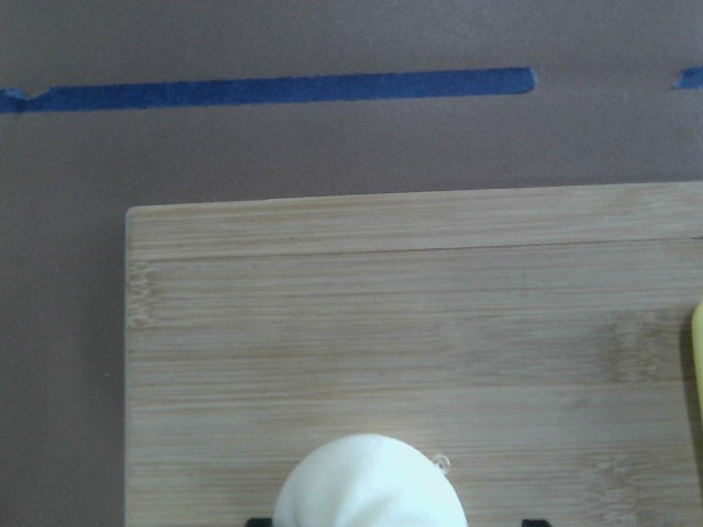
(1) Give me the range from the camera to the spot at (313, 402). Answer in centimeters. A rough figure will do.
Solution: 17 cm.
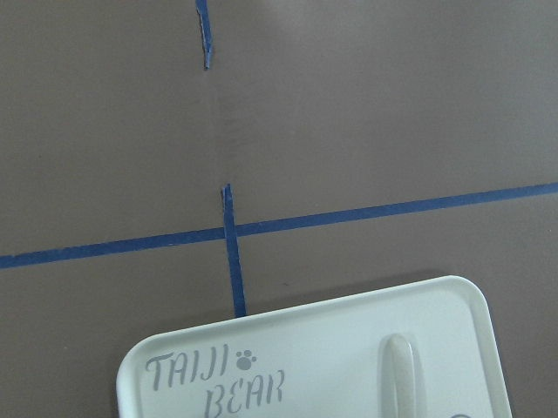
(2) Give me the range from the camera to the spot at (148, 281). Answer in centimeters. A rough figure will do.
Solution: 32 cm.
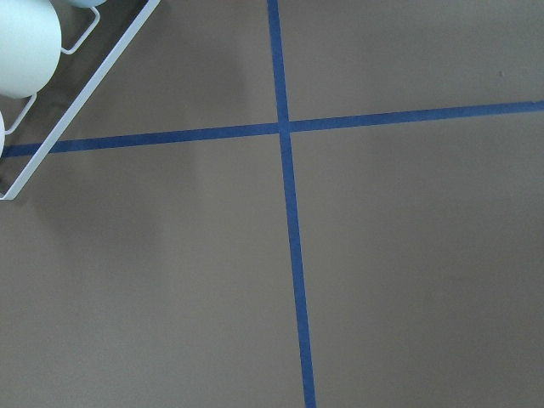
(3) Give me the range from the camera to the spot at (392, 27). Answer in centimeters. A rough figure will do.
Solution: 36 cm.
